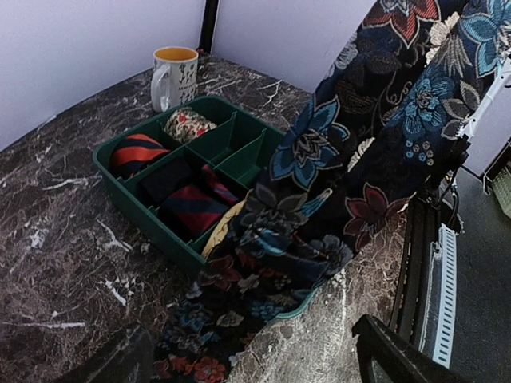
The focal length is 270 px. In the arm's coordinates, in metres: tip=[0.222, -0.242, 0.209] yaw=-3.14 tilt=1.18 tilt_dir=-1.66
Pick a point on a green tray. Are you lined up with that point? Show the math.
Green tray: at (235, 163)
Spot straight below the gripper: (213, 376)
Gap right in the image ≈ 0.008 m
Gap up in the image ≈ 0.275 m
Image right, in the arm's axes = (cos(yaw), sin(yaw)) = (cos(-3.14), sin(-3.14)) = (-1.000, -0.002)
Image up, in the arm's axes = (-sin(yaw), cos(yaw)) = (0.002, -1.000)
Move = gap right × image right + gap up × image up = 0.008 × (-1.000, -0.002) + 0.275 × (0.002, -1.000) = (-0.007, -0.275) m
New position = tip + move = (0.222, -0.242) + (-0.007, -0.275) = (0.215, -0.517) m
Length of the move = √((-0.007)² + (-0.275)²) = 0.275 m
Lined up (within 0.02 m)? 0.275 ≥ 0.02, so no
